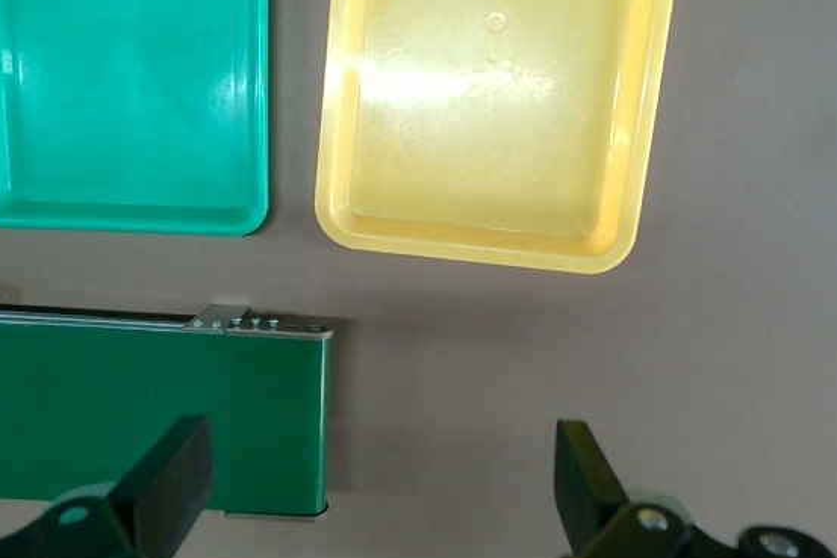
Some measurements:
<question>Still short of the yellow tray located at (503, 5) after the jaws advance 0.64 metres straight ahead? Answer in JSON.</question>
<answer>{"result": false}</answer>
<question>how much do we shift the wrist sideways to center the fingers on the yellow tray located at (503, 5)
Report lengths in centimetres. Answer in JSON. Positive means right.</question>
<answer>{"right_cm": 7.6}</answer>
